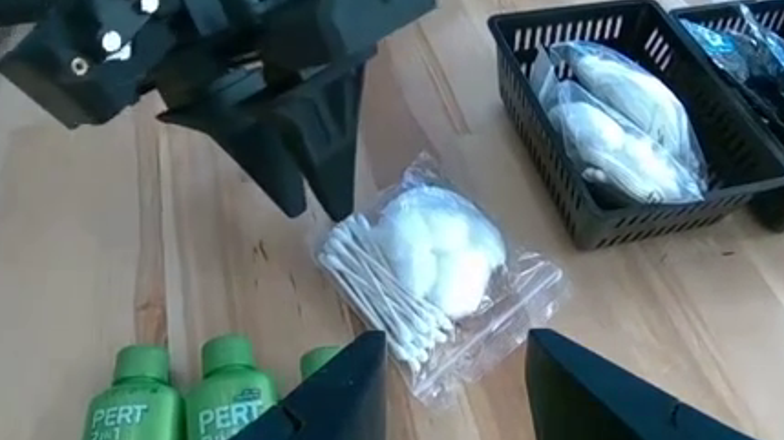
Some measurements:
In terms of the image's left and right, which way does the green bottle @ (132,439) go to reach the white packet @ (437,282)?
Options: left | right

right

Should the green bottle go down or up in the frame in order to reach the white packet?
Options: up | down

up

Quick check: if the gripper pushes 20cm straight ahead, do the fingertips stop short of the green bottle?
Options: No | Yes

No

